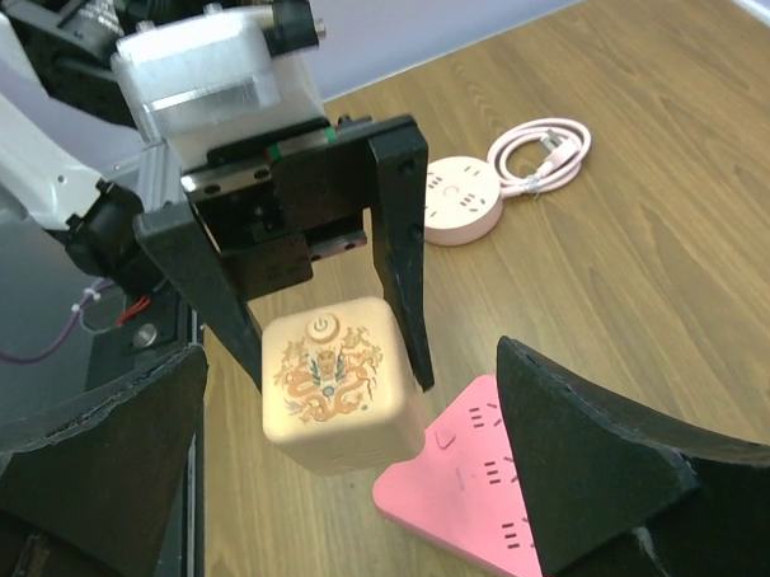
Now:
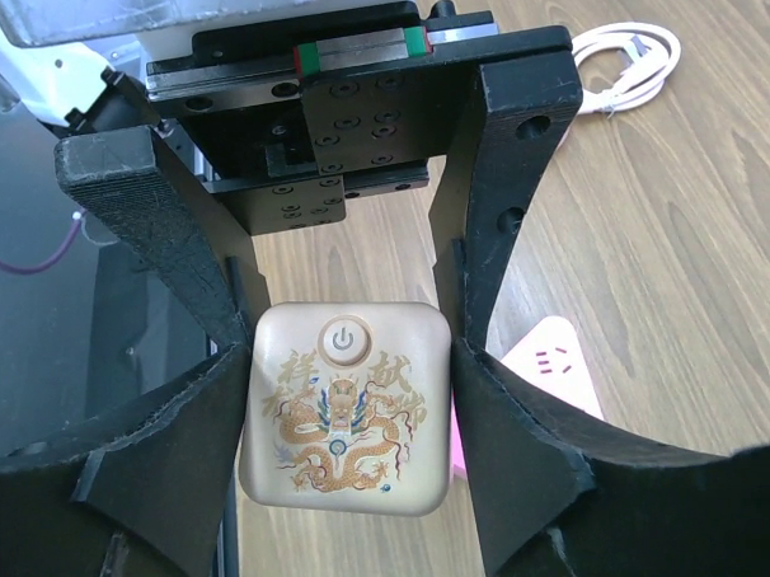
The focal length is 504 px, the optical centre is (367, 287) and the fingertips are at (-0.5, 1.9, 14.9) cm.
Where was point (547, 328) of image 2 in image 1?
[478, 386]
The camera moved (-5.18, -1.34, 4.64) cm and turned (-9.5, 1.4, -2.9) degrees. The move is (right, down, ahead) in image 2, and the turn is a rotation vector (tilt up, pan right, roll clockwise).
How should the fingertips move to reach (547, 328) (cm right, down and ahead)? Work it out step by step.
Same point in image 1: (478, 386)
Lens distortion: small
Without the rotation = (478, 386) rotated by (9.5, -1.4, 2.9) degrees = (460, 306)
Shift in x = 460 - 547 = -87 px
Pixels from centre = 460 - 367 = 93 px
Depth = (focal length · move right - pixels from centre · move ahead) / shift = (504 · (-5.18) - 93 · 4.64) / (-87) = (-2610.72 - 431.52) / (-87) = -3042.24 / (-87) = 35.0 cm
Right of the camera = (x - centre x) · depth / focal length = (547 - 367) · 35.0 / 504 = 12.5 cm
Down from the camera = (y - centre y) · depth / focal length = (328 - 287) · 35.0 / 504 = 2.8 cm
Offset = (right, down, depth) - fingertips = (12.5, 2.8, 35.0) - (-0.5, 1.9, 14.9) = (13.0, 0.9, 20.1) cm
Is that point where the fingertips would close? no
